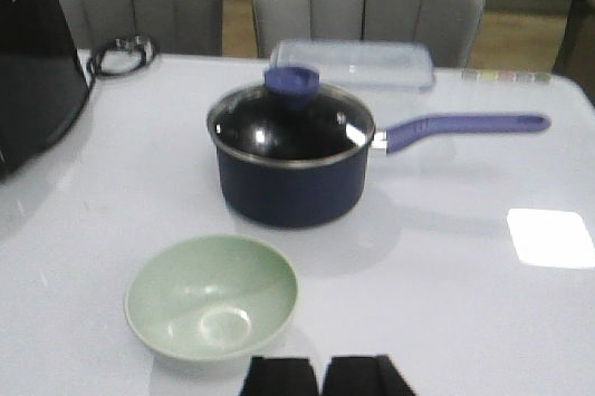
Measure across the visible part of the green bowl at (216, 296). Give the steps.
Real span ≈ 13.6 cm
Opposite edges: (125, 298), (296, 298)
Span in the image = 296 - 125 = 171 px
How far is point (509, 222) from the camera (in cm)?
59.6
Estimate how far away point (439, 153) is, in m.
0.695
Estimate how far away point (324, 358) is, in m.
0.461
